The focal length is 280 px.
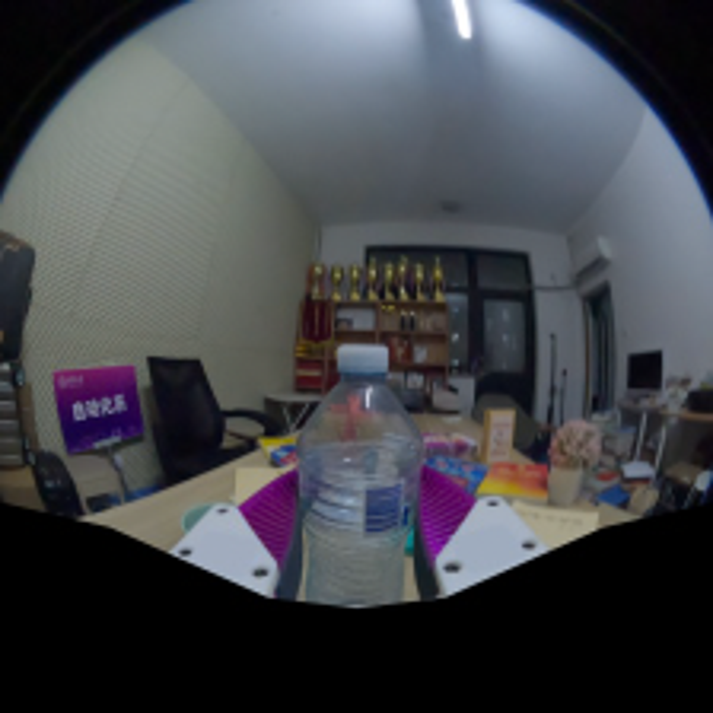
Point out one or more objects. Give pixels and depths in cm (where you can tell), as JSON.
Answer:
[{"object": "black office chair", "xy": [198, 415], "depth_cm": 139.2}, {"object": "purple sign", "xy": [100, 405]}, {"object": "clear plastic water bottle", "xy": [354, 479]}, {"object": "wooden table", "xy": [192, 501]}]

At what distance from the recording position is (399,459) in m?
0.10

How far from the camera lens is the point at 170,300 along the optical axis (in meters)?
1.51

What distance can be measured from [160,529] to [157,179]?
1903 millimetres

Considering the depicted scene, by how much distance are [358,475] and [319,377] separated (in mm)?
3189

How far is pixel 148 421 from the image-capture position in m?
1.35

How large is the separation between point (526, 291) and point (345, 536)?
3774mm

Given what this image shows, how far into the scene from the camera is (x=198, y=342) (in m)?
1.81

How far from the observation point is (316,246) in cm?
356.6

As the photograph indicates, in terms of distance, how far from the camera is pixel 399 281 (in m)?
3.26

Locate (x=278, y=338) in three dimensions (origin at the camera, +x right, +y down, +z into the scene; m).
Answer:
(-0.854, -0.171, 2.898)

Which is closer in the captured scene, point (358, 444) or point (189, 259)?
point (358, 444)

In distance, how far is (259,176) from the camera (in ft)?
7.03

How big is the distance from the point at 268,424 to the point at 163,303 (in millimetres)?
1049

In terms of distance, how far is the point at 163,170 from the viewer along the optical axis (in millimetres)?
1126

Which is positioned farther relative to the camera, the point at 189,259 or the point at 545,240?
the point at 545,240

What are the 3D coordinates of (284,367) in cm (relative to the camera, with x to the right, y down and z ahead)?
(-82.9, 14.3, 307.2)

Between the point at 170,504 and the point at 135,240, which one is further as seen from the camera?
the point at 135,240
